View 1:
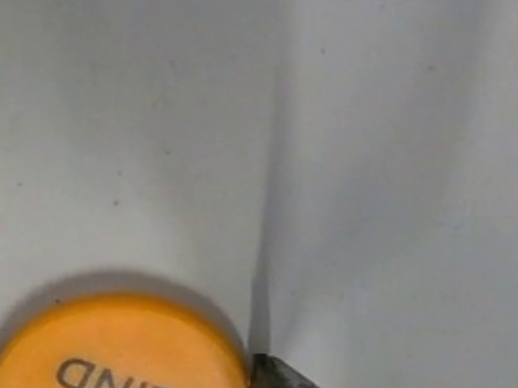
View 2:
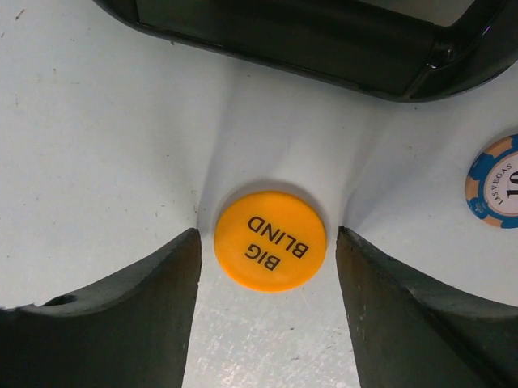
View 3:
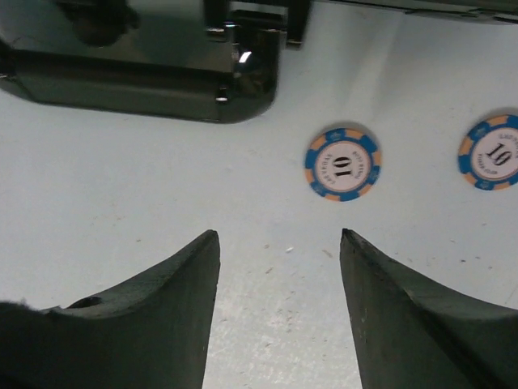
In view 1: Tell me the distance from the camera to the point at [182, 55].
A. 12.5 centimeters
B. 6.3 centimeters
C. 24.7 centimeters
A. 12.5 centimeters

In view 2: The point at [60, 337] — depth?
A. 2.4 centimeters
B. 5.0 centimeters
B. 5.0 centimeters

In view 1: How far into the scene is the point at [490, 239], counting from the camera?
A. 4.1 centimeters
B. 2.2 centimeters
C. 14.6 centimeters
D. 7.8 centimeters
C. 14.6 centimeters

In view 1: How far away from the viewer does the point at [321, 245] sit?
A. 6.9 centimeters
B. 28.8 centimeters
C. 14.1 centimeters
C. 14.1 centimeters

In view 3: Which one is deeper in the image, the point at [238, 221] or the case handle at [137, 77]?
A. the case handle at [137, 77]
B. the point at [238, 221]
B. the point at [238, 221]

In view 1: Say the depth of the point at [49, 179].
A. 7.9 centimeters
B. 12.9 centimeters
B. 12.9 centimeters

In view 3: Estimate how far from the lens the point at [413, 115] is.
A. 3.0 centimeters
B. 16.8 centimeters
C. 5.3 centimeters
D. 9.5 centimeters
B. 16.8 centimeters

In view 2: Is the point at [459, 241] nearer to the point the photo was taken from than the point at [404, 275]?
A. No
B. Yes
A. No

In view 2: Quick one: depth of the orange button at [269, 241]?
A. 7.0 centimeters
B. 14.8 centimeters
B. 14.8 centimeters

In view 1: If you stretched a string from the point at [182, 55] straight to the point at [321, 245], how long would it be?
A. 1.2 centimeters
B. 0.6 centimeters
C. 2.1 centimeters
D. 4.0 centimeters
D. 4.0 centimeters

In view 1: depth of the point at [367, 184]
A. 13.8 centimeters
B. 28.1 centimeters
A. 13.8 centimeters

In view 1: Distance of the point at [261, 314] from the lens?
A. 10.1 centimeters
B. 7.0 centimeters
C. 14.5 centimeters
C. 14.5 centimeters

